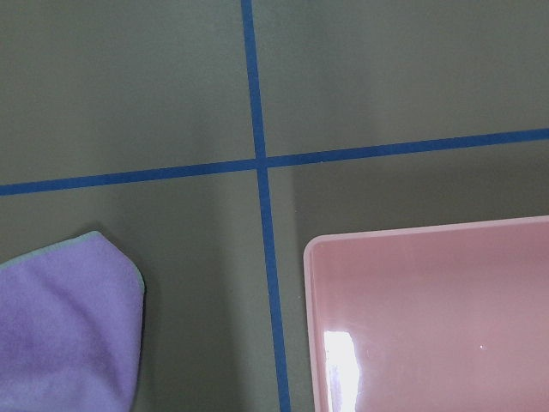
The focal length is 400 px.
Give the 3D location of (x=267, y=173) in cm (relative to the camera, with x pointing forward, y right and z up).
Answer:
(37.5, -0.8, 2.9)

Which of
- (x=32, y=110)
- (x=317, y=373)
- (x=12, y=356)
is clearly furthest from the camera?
(x=32, y=110)

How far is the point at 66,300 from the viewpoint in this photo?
374 mm

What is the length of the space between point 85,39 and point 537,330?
50.3cm

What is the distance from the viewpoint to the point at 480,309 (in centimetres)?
36.3

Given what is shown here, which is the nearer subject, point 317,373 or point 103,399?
point 317,373

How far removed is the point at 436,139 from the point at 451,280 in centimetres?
13.1

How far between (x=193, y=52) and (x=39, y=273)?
0.257m

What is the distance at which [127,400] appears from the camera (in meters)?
0.369

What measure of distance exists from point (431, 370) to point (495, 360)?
0.194 feet

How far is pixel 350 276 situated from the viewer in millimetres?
368

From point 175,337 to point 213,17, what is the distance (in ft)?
1.008

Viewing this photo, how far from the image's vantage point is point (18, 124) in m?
0.382

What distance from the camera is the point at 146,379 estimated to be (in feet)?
1.253

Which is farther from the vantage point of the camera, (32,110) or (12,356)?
(32,110)

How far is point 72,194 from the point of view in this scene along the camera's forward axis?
1.252ft

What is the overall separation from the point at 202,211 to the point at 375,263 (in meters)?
0.170

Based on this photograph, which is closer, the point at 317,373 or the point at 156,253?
the point at 317,373

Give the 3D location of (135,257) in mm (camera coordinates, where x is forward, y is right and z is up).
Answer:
(381, -135, -50)

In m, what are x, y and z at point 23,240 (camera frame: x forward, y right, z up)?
(0.385, -0.245, -0.035)

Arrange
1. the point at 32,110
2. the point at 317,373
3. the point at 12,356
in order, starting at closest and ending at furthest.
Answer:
the point at 317,373, the point at 12,356, the point at 32,110

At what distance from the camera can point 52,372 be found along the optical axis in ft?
1.165

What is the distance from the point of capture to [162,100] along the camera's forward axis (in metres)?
0.378
